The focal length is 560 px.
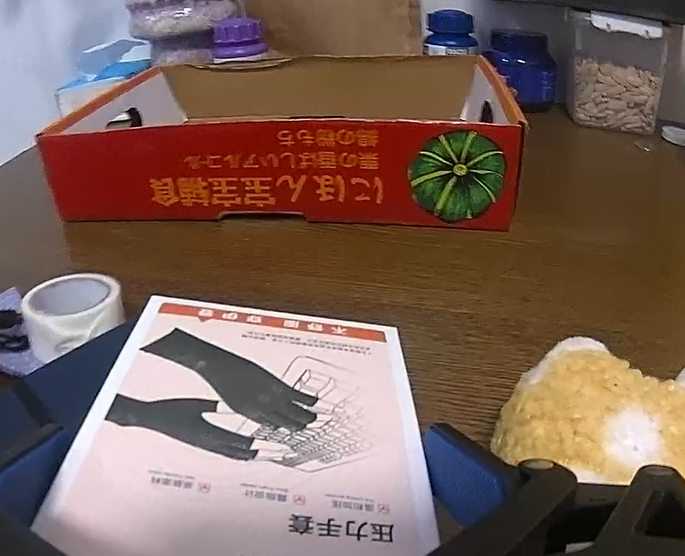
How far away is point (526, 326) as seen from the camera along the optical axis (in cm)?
26.5

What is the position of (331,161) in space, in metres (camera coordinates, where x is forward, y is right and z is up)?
(0.330, -0.006, 0.069)

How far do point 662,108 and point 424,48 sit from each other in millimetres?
304

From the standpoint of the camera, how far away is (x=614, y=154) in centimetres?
47.0

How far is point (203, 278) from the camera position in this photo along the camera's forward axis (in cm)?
30.7

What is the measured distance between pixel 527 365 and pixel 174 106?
44.9 cm

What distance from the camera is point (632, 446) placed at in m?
0.133

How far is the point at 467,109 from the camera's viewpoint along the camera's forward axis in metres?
0.511

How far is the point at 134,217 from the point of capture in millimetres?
370

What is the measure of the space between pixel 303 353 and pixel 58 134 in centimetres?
29.4

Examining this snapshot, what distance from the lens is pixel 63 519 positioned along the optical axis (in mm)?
90

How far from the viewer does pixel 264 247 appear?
333 millimetres

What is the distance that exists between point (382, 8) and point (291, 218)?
32.3 cm

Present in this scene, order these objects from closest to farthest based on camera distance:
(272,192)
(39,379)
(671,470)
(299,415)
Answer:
(671,470) → (299,415) → (39,379) → (272,192)

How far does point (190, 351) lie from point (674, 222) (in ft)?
1.205

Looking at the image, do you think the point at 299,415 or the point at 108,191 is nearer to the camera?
the point at 299,415

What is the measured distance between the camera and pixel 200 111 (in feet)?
1.807

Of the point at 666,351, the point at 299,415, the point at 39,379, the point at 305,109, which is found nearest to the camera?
the point at 299,415

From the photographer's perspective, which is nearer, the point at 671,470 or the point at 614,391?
the point at 671,470

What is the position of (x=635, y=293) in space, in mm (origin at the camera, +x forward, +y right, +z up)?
(285, 167, -7)

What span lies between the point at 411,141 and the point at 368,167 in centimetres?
3.1

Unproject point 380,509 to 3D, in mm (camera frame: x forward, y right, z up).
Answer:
(114, 9, -50)

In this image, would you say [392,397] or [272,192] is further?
[272,192]
